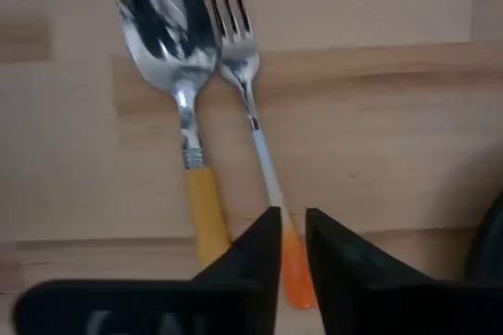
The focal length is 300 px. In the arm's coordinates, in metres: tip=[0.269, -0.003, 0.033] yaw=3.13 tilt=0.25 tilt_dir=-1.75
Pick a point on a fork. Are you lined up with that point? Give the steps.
Fork: at (264, 157)
Where the gripper would land: (286, 200)
Offset right in the image: about -0.011 m
Offset up in the image: about 0.021 m
Image right, in the arm's axes = (cos(yaw), sin(yaw)) = (cos(3.13), sin(3.13)) = (-1.000, 0.012)
Image up, in the arm's axes = (-sin(yaw), cos(yaw)) = (-0.012, -1.000)
Move = offset right * image right + offset up * image up = -0.011 * (-1.000, 0.012) + 0.021 * (-0.012, -1.000) = (0.011, -0.021) m
Target = tip + move = (0.269, -0.003) + (0.011, -0.021) = (0.280, -0.024) m
Distance to move = sqrt(0.011^2 + (-0.021)^2) = 0.024 m
Lined up (within 0.02 m)? 0.024 >= 0.02, so no
